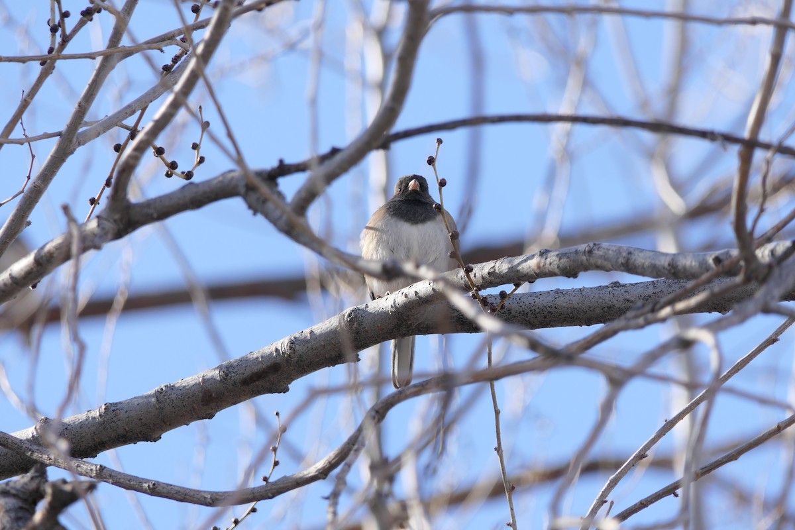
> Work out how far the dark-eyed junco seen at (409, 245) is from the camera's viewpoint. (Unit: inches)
Estimated at 34.0 inches.
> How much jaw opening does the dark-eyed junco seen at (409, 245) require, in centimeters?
roughly 6.5 centimeters
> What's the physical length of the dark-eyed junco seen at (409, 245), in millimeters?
close to 148 millimeters
